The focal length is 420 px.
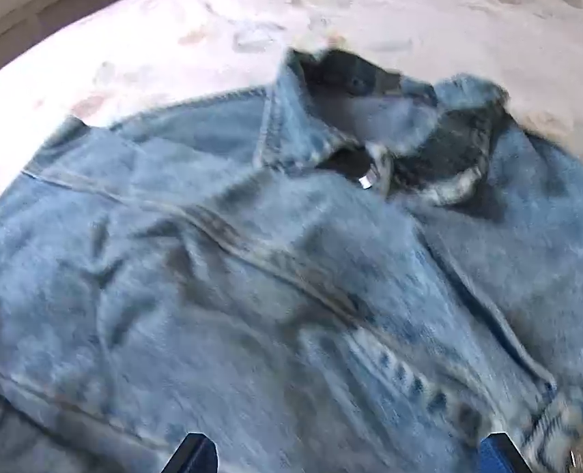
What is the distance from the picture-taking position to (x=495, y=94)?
9.80 inches

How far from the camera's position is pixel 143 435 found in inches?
5.87

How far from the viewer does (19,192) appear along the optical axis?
26.9 centimetres

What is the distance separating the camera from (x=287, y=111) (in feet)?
0.917

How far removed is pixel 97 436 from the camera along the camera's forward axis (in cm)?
15.0

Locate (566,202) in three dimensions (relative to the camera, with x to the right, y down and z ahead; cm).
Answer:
(16.3, -2.9, 21.6)

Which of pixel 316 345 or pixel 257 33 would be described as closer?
pixel 316 345

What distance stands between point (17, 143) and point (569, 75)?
59.1cm

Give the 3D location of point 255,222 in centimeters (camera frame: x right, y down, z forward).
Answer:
(-1.8, -0.7, 20.9)

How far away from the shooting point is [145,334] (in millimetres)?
181

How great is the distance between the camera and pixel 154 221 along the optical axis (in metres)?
0.216

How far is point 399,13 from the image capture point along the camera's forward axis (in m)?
0.506

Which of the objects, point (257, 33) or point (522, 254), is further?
point (257, 33)

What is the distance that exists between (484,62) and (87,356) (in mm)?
419

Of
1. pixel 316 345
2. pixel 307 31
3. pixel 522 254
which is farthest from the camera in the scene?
pixel 307 31

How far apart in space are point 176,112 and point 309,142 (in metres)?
0.134

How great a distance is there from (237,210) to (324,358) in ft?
0.295

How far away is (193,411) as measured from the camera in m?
0.154

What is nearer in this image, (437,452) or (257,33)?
(437,452)

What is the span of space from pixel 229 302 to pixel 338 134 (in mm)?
125

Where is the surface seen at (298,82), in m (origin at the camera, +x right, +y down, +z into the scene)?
(0.002, -0.110, 0.286)

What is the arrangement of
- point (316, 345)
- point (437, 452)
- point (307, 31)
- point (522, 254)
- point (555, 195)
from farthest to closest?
point (307, 31), point (555, 195), point (522, 254), point (316, 345), point (437, 452)

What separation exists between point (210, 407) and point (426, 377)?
8.7cm
